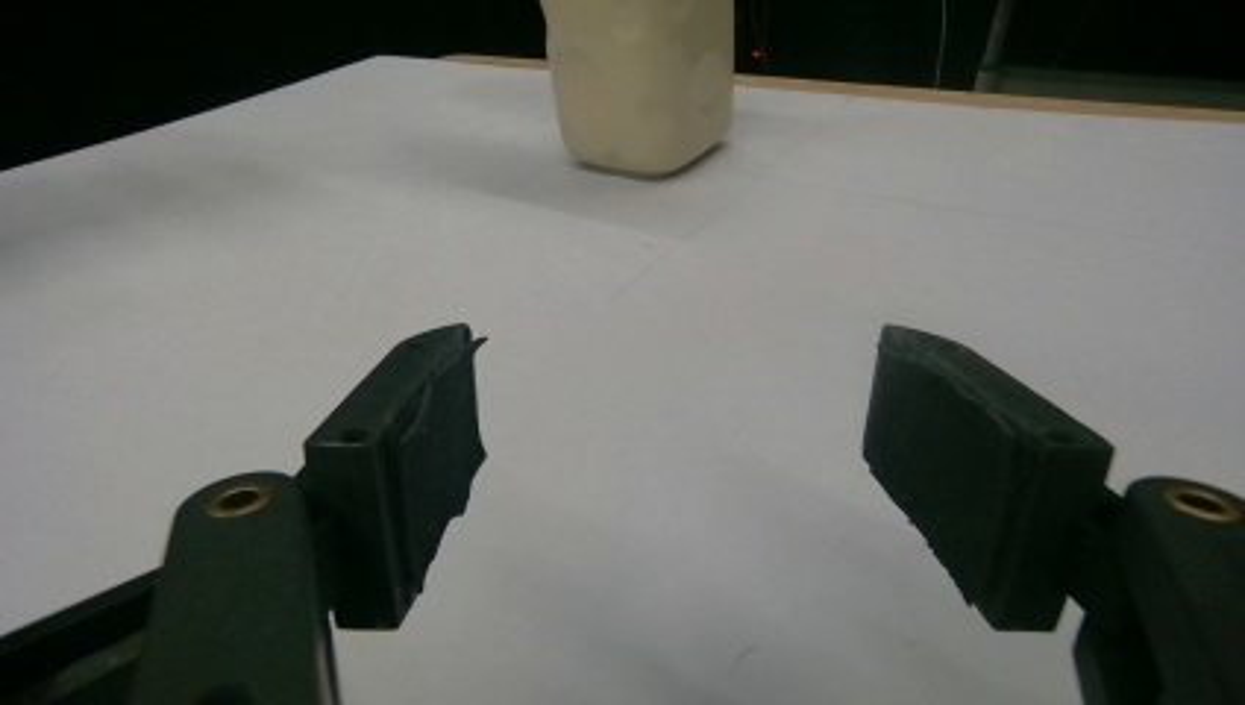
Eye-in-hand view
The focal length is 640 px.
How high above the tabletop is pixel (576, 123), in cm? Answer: Its height is 2.7 cm.
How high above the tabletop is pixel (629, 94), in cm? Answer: It's 4.6 cm up.
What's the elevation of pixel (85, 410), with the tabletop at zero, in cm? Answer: It's 0.0 cm up.
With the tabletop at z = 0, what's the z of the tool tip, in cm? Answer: I'd estimate 6.0 cm.
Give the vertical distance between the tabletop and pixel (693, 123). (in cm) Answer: It's 2.6 cm up.
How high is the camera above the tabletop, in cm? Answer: The camera is at 13.6 cm.
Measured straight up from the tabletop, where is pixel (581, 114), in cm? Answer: It's 3.3 cm up.
